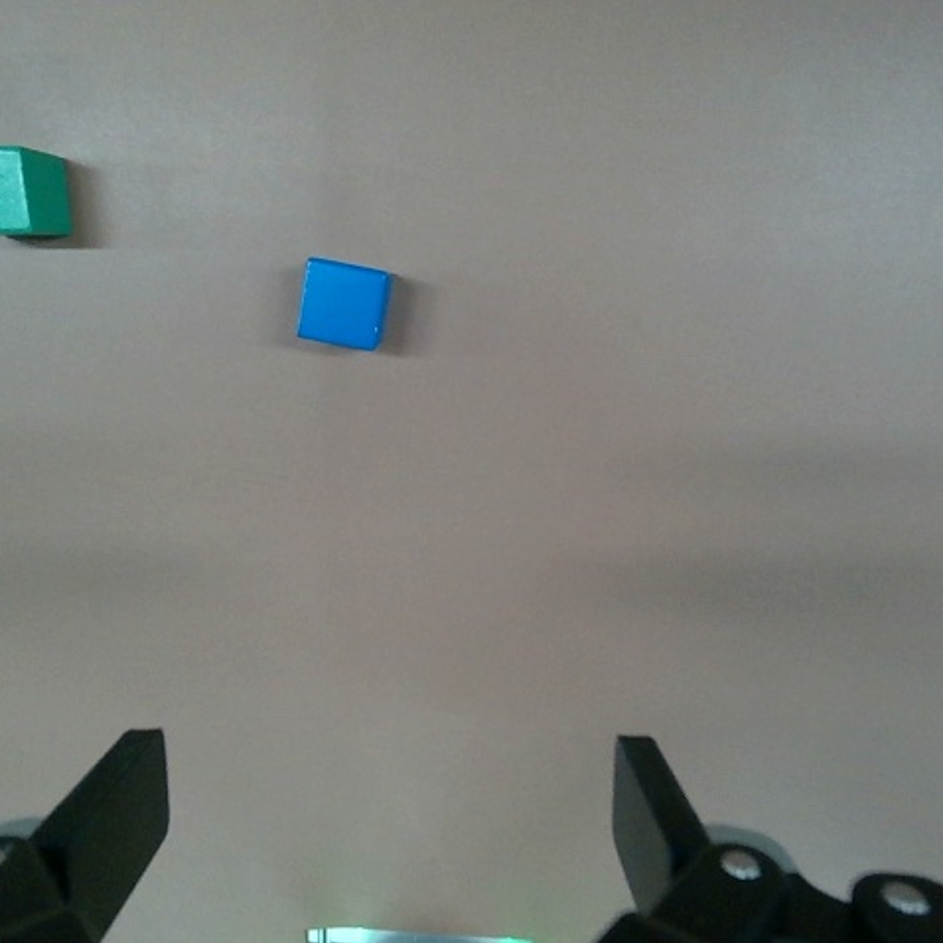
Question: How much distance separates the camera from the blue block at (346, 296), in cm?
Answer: 46.7

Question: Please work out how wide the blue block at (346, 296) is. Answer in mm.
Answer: 52

